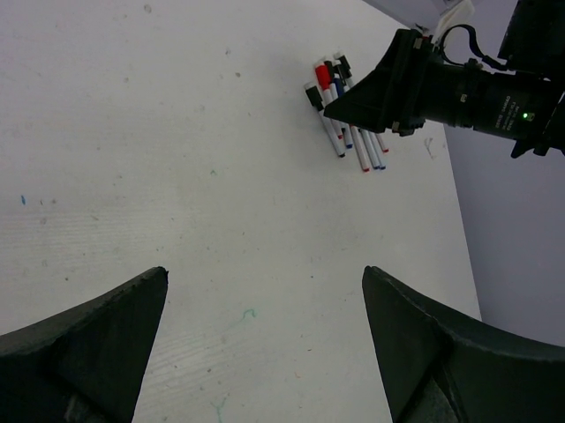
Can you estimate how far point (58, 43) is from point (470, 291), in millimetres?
760 mm
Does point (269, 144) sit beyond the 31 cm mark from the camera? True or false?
true
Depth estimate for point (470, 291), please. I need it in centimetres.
69.8 cm
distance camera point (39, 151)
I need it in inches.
10.0 in
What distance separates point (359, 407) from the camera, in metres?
0.430 m
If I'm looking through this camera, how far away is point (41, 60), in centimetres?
26.4 cm
